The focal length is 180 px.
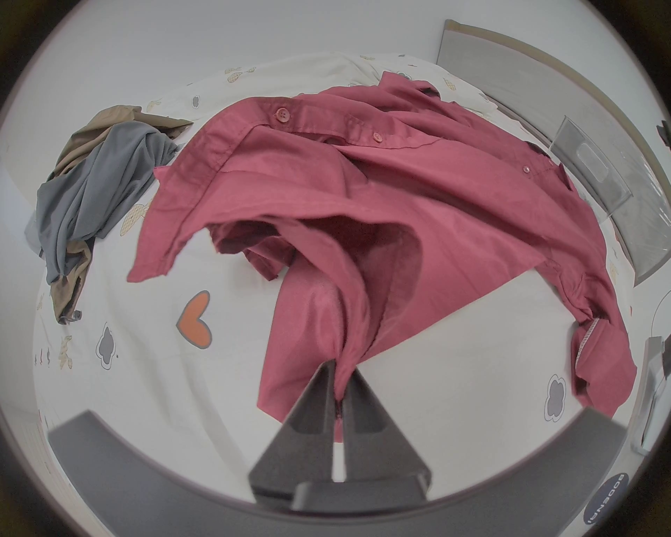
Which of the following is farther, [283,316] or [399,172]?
[399,172]

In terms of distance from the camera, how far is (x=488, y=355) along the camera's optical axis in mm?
93

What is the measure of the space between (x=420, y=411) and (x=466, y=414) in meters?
0.034

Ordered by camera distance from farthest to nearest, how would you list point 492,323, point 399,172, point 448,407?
point 399,172, point 492,323, point 448,407

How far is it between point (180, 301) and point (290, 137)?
0.144 m

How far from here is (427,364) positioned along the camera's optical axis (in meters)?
0.095

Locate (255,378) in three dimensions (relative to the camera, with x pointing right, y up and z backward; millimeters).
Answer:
(-47, -64, -91)

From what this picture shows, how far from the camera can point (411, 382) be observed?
9.1 centimetres

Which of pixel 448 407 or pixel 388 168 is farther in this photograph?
pixel 388 168

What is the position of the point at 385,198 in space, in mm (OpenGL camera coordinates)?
(42, 59, -143)

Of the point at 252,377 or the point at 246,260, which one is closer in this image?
the point at 252,377

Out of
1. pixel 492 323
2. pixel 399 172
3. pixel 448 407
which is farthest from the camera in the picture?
pixel 399 172

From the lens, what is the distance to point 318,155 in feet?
0.375

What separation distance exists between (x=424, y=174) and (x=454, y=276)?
0.284 ft

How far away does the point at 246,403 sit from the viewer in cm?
8.4

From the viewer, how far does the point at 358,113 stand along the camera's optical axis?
0.147 m

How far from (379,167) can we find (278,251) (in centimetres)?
11.1

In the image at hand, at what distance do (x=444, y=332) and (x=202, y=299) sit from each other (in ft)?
0.553

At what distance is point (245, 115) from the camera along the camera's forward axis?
0.284 ft

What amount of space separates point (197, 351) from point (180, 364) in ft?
0.057

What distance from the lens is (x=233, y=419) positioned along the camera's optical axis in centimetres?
7.9

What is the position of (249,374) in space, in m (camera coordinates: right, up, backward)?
(-0.051, -0.062, -0.092)

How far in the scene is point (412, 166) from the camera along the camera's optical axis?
13.3 centimetres
